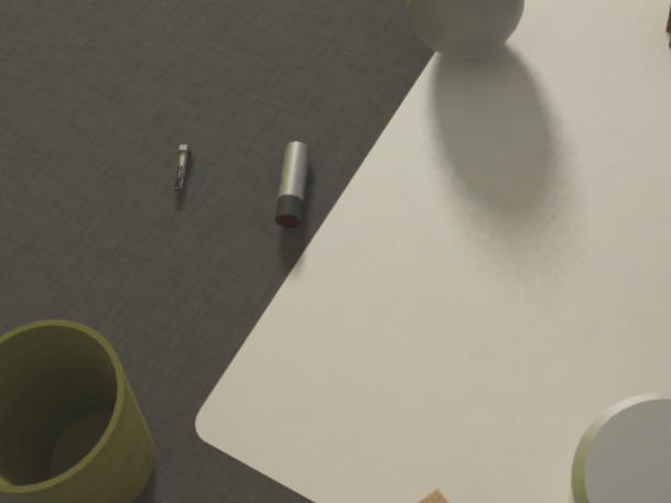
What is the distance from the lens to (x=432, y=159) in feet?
1.823

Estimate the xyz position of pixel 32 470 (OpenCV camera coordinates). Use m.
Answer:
(-0.147, 0.106, 0.473)

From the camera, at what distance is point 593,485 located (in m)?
0.328

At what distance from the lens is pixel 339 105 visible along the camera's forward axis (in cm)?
58.6

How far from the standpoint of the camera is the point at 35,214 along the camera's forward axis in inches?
22.85

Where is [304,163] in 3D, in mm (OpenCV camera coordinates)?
(-17, -50, 555)

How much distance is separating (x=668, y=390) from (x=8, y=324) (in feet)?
1.143

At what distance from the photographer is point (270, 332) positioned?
51.5 centimetres

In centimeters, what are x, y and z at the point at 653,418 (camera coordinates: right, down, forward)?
(10.8, 5.7, 33.7)

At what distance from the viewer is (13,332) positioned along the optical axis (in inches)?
17.49

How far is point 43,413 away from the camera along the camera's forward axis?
1.583 ft

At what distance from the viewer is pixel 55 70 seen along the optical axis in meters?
0.639

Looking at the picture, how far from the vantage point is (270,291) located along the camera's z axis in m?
0.528
